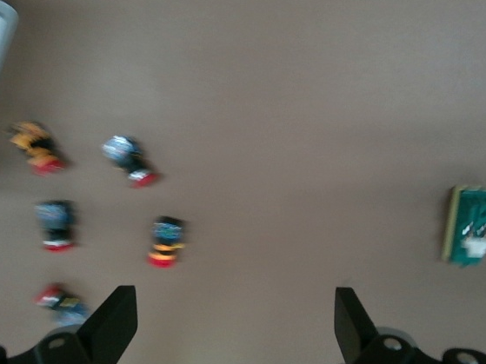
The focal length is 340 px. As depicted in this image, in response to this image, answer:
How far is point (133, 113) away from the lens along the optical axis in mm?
512

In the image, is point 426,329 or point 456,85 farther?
point 426,329

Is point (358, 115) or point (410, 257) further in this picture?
point (410, 257)

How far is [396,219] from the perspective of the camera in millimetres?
535

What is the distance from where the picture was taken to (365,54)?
18.92 inches

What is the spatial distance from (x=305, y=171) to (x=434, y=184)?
21.0 centimetres

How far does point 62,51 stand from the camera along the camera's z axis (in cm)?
49.5

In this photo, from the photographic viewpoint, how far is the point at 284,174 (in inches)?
20.63

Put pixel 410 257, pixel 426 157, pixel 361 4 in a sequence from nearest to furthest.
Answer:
1. pixel 361 4
2. pixel 426 157
3. pixel 410 257

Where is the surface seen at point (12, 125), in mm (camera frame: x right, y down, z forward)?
(-351, -86, 523)

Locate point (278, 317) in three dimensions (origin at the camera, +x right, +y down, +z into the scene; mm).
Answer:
(61, 234, 582)

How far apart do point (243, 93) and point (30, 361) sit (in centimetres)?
44.0

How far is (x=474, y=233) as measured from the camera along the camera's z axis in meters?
0.49

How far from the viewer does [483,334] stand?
57.7 centimetres

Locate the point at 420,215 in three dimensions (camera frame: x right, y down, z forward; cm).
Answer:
(28.7, 5.3, 53.2)

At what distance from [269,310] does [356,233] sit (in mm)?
199

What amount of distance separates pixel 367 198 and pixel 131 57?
41.7 cm

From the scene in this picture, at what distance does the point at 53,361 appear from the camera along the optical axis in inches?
3.94

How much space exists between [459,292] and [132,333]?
23.55 inches

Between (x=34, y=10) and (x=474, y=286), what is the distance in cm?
81.3

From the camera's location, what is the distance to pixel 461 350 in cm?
9.8

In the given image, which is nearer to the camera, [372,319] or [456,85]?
[456,85]

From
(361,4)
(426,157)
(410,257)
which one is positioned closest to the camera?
(361,4)
